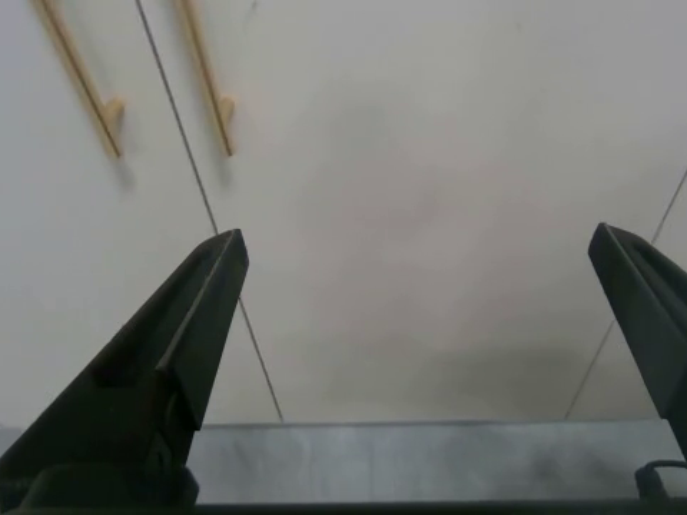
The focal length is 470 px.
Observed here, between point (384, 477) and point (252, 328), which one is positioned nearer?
point (252, 328)

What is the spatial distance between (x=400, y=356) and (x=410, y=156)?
0.271 m

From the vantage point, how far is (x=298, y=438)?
30.72 inches

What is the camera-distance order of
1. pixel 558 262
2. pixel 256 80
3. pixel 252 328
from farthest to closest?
pixel 252 328 > pixel 558 262 > pixel 256 80

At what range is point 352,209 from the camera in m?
0.381

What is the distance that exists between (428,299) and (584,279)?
152 mm

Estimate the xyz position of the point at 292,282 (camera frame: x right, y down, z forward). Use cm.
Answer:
(-4.7, 2.3, 44.8)

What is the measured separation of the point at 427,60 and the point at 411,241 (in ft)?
0.515

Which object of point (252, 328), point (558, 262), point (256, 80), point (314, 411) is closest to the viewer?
point (256, 80)

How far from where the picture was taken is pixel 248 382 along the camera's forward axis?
1.934ft

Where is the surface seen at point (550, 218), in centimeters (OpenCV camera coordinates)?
(17.5, -3.4, 37.7)

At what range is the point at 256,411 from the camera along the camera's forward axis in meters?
0.642

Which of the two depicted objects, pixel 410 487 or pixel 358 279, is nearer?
pixel 358 279

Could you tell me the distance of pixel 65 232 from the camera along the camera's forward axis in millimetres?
417

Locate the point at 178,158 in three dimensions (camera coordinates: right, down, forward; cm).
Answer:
(-12.1, -7.4, 35.5)

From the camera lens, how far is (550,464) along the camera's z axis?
2.282 ft

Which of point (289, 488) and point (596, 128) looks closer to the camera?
point (596, 128)

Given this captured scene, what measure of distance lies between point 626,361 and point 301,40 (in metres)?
0.507

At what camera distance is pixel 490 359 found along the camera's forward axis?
530mm

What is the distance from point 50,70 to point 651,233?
47.4cm

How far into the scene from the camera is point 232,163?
14.03 inches

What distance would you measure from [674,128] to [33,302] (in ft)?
1.941

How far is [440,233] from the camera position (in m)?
0.394
